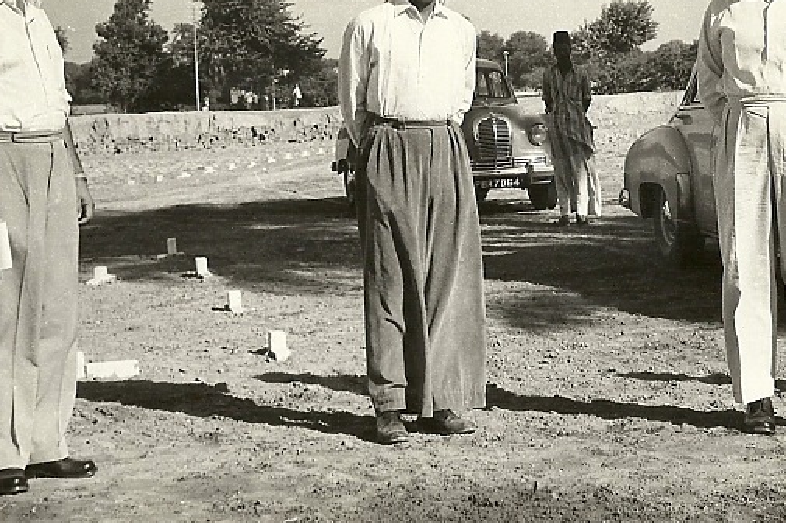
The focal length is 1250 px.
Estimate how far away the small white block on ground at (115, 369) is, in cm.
627.3
